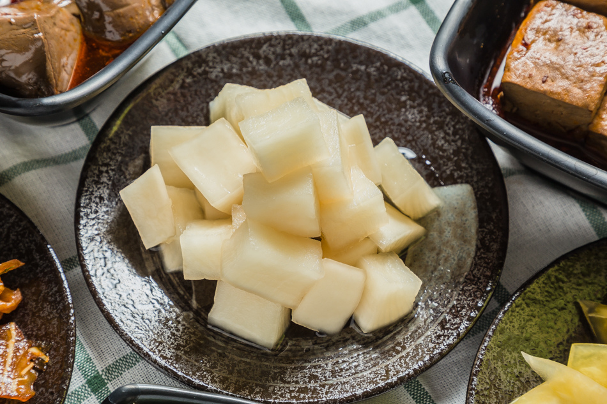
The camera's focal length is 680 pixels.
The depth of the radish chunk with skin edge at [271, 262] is 203 mm.
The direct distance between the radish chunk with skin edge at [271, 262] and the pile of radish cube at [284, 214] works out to 15 mm.
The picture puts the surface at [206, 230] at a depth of 218 mm.
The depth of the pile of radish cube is 205 mm.
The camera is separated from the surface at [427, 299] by 225 mm.
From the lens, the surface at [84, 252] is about 223 mm away.
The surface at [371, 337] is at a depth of 220 mm.
